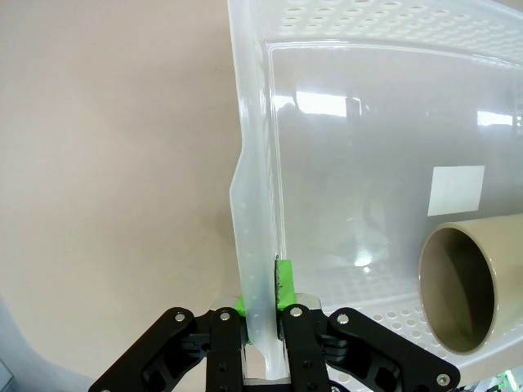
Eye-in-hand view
The surface at (109, 120) nearer to the lens than the surface at (486, 244)?
=> no
please estimate depth for the surface at (145, 141)
Tell me briefly.
=> Somewhere near 20.4 centimetres.
i need the depth for the surface at (63, 26)
Tell me briefly.
=> Close to 17.5 centimetres.
Can you tell how far the surface at (416, 199) is from the camera? Answer in a sentence.
=> The camera is 20.6 centimetres from the surface at (416, 199).
What's the distance from my viewpoint to the surface at (400, 140)? Answer in a sentence.
=> I'd say 19.2 centimetres.
Any idea how far the surface at (400, 140) is from the surface at (416, 199)? Answer in a sentence.
=> My estimate is 4.8 centimetres.
